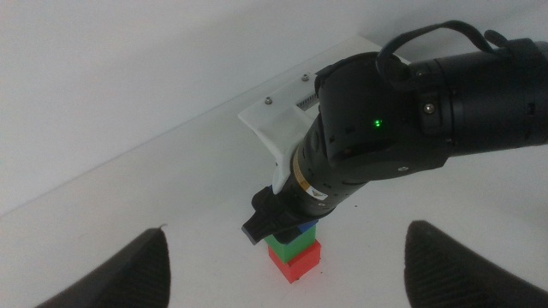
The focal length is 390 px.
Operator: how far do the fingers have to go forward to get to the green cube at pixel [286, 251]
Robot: around 0.283 meters
